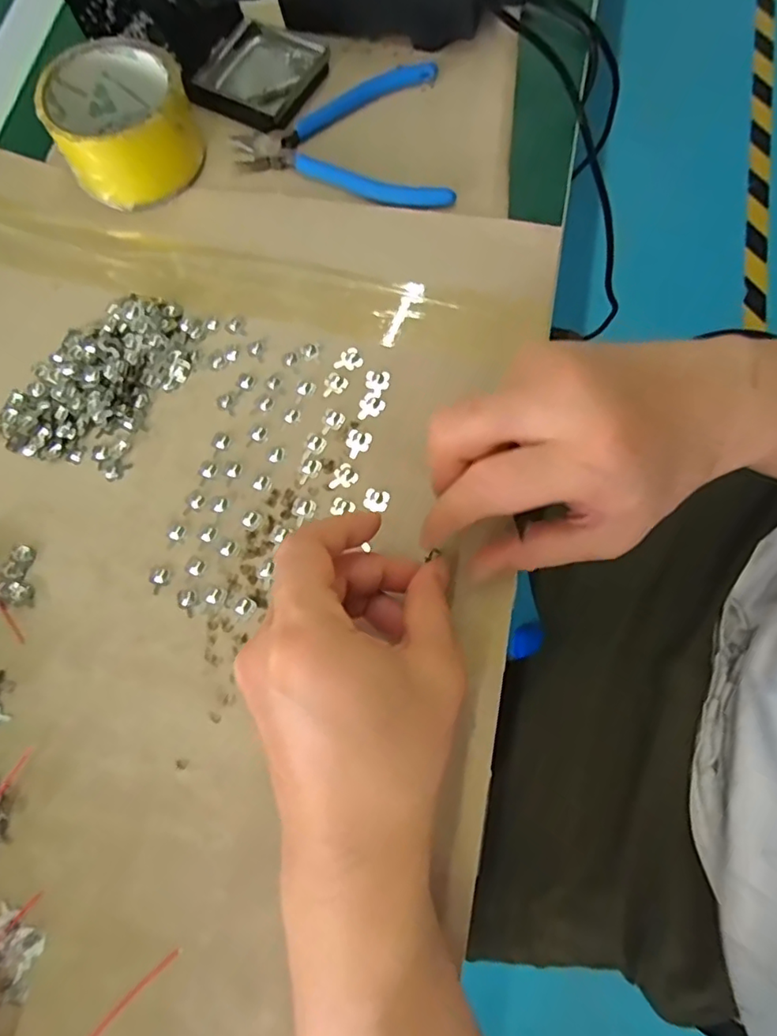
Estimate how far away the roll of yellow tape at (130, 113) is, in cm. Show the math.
Edge pixels: (91, 40), (144, 208)
Actual size across the view ≈ 11.0 cm
Apparent size = √((144 - 91)² + (208 - 40)²) = 176 px
Focal length ≈ 560 px
Depth = focal length · actual size / apparent size = 560 · 11.0 / 176 = 35.0 cm
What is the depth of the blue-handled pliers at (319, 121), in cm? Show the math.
Edge pixels: (231, 139), (455, 201)
Actual size across the view ≈ 15.2 cm
Apparent size = √((455 - 231)² + (201 - 139)²) = 232 px
Depth = focal length · actual size / apparent size = 560 · 15.2 / 232 = 36.7 cm
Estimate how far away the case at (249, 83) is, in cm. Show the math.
Edge pixels: (188, 93), (328, 50)
Actual size across the view ≈ 9.9 cm
Apparent size = √((328 - 188)² + (93 - 50)²) = 146 px
Depth = focal length · actual size / apparent size = 560 · 9.9 / 146 = 38.0 cm
